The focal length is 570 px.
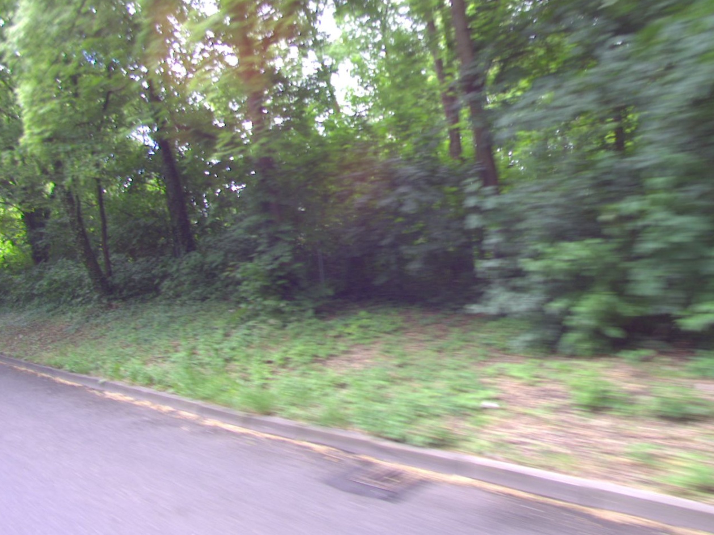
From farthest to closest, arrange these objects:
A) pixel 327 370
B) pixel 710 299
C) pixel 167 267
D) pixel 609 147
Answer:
1. pixel 167 267
2. pixel 327 370
3. pixel 609 147
4. pixel 710 299

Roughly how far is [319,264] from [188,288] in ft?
13.6

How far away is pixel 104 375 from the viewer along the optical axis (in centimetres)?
960

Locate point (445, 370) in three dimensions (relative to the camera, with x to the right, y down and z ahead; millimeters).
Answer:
(1131, 1280, 7125)

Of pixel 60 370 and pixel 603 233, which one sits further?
pixel 60 370

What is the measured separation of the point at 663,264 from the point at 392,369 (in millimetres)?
3362

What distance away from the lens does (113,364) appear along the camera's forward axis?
32.9ft

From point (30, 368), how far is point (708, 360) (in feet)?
40.4

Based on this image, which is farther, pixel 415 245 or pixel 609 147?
pixel 415 245

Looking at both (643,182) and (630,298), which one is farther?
(643,182)

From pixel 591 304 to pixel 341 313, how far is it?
243 inches

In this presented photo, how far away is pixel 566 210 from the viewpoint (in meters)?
6.58

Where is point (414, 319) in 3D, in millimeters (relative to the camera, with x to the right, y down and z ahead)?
(1050, 932, 10240)

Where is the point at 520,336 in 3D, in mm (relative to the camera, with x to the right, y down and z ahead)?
(2302, 946, 7799)

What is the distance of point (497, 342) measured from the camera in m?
7.77

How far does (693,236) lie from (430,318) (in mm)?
5464

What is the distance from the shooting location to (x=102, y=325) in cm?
1513

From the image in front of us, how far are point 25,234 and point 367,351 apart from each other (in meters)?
21.3

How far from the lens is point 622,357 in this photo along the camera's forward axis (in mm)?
6072

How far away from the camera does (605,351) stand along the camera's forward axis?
6332mm

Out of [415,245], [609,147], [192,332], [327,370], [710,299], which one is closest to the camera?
[710,299]

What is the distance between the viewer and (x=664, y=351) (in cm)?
604

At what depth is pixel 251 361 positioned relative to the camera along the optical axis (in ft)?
29.7
